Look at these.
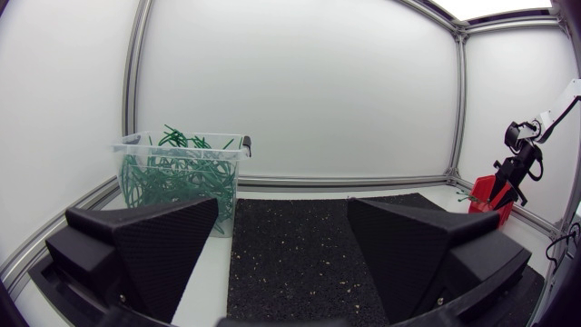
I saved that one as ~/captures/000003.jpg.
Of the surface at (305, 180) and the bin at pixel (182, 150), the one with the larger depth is the surface at (305, 180).
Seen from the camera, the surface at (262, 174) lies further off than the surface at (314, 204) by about 130mm.
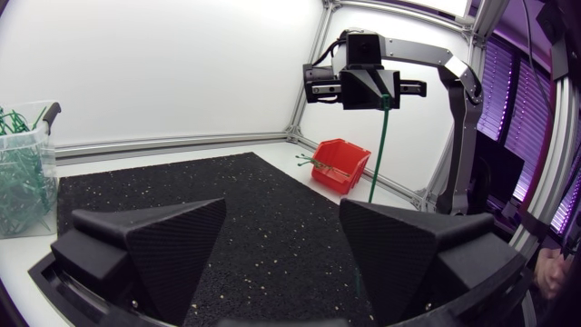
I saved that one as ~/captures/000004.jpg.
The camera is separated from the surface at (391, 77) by 195mm.
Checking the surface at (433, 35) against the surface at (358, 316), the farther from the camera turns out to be the surface at (433, 35).
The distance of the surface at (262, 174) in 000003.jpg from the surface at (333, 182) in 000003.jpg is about 230mm.
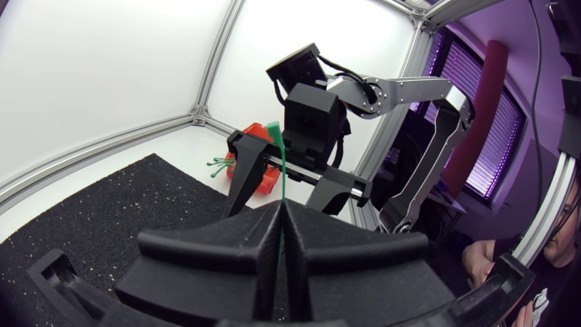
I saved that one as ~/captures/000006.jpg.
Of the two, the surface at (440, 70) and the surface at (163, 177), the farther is the surface at (440, 70).
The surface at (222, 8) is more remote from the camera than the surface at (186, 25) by 120mm.
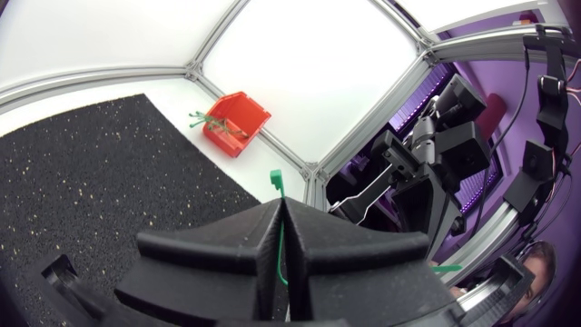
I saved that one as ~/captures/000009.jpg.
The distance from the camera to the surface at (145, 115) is 427mm.
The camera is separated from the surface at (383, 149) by 167mm.
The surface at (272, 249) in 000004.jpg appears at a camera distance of 314mm.
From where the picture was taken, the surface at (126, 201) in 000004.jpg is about 290mm away.
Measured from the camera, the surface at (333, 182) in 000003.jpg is 639mm away.
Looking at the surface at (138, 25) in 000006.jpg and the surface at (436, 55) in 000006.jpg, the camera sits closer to the surface at (138, 25) in 000006.jpg.
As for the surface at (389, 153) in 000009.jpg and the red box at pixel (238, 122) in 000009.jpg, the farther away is the red box at pixel (238, 122) in 000009.jpg.
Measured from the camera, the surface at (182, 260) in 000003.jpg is 67mm away.
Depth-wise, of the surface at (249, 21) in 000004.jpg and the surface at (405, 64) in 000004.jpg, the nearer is the surface at (249, 21) in 000004.jpg.
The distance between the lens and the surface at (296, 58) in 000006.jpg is 207mm.
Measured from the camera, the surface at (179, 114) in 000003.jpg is 566mm away.
